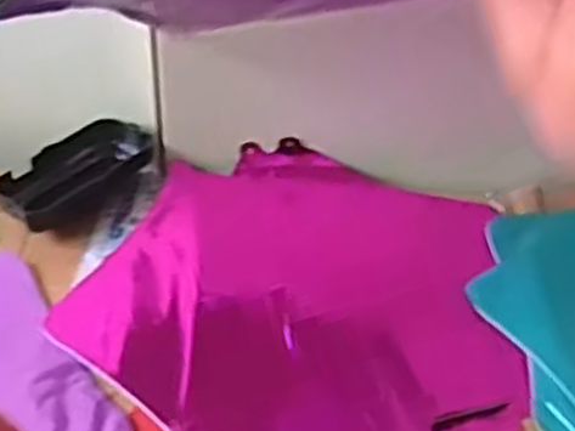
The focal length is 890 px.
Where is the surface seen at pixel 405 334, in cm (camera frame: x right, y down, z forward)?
(6.3, 6.5, 49.8)

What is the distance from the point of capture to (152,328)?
0.491 meters

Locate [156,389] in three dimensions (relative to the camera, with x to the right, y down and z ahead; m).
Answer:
(-0.068, 0.091, 0.456)

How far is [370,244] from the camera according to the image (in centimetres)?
54.8

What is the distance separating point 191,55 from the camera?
0.571 m

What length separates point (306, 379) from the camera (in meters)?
0.466

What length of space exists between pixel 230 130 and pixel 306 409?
218 mm

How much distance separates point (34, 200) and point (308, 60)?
7.64 inches

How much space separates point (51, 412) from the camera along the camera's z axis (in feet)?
1.429

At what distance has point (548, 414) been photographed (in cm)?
46.2

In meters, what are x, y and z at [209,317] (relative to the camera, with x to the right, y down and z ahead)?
(-0.043, 0.057, 0.498)

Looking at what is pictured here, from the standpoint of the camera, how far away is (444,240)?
55.6 cm

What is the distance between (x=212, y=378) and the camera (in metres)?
0.463

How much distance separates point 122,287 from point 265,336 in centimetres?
9.2

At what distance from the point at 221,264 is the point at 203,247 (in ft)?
0.063

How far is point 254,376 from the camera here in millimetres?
464

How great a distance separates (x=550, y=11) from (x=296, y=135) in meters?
0.318
